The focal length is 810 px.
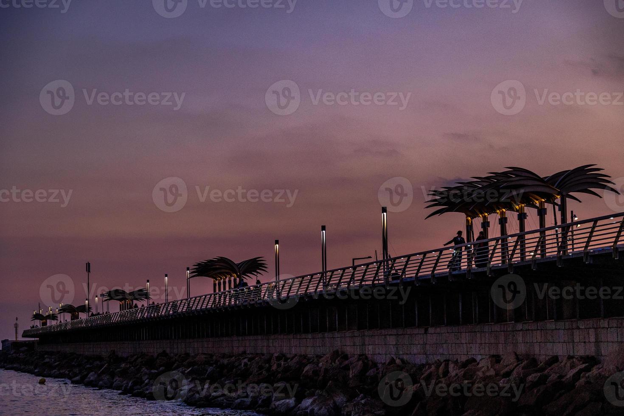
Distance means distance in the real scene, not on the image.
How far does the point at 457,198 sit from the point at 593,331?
18218mm

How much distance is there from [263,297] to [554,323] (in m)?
27.3

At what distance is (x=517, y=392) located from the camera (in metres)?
24.8

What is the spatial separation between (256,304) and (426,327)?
18073mm

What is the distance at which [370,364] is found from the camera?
38.2 metres

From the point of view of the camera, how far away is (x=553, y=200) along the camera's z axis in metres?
39.1

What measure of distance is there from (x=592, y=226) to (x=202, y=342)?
4564cm

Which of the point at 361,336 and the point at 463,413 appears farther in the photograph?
the point at 361,336

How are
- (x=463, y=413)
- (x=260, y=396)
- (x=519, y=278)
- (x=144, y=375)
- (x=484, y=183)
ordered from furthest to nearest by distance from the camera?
(x=144, y=375), (x=484, y=183), (x=260, y=396), (x=519, y=278), (x=463, y=413)

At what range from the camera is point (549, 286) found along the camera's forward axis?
2961 centimetres

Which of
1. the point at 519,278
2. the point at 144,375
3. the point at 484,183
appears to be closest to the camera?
the point at 519,278

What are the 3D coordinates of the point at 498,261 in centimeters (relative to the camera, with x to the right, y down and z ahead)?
(733, 209, 3159)

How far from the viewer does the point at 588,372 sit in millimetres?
24812

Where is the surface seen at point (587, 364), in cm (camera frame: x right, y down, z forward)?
(863, 491, 2523)

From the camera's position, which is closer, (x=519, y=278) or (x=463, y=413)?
(x=463, y=413)

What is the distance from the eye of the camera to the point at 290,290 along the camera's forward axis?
48.2 m

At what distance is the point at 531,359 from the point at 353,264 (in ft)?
85.1

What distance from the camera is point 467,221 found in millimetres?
46875

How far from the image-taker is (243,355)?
5519 cm

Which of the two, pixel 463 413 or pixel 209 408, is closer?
pixel 463 413

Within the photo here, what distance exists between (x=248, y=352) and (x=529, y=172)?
84.1 feet

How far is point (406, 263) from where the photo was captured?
118 ft

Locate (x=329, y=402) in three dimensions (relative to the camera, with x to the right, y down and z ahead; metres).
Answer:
(0.67, 7.33, 30.45)
